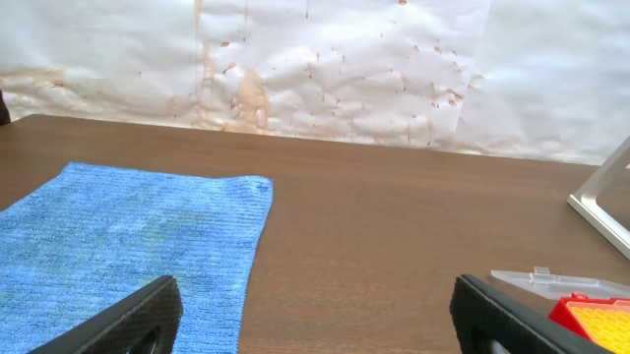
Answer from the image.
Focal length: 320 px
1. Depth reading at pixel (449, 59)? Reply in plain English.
Looks like 561 mm.
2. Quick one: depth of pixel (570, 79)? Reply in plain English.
The depth is 574 mm.
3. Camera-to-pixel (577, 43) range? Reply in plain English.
Pixel (577, 43) sits about 547 mm away.
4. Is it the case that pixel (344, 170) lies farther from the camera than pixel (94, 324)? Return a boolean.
True
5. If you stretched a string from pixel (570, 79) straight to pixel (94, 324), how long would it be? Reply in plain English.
roughly 757 mm
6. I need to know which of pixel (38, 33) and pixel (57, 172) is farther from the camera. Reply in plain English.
Pixel (38, 33).
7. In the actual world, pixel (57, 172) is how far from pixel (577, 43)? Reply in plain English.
856 mm or so.
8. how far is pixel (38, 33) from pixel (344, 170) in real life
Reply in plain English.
About 592 mm, straight-line.
